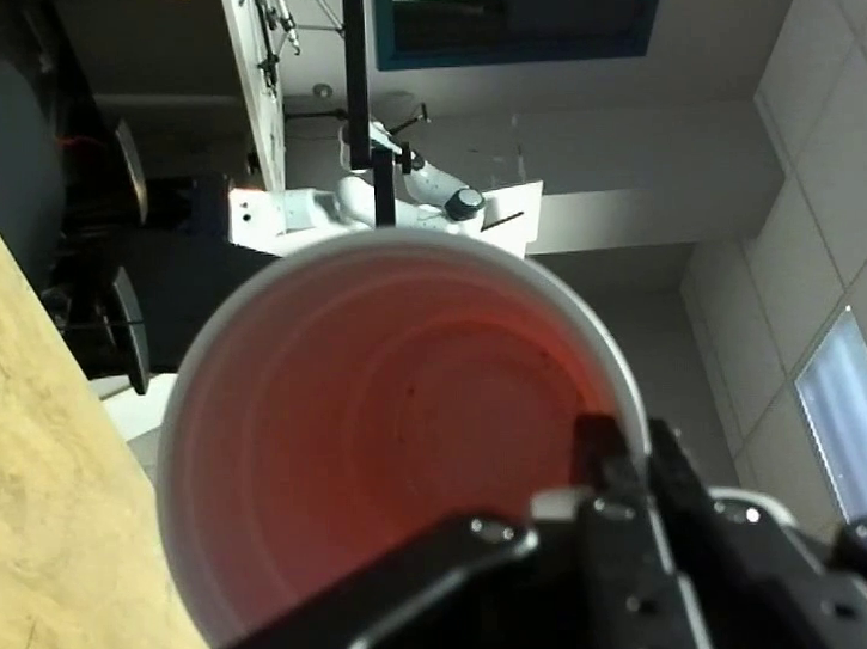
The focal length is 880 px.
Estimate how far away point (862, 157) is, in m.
3.662
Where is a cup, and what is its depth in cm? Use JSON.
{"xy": [402, 362], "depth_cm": 21.8}
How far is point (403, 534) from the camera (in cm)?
23.0
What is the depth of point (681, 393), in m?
5.372
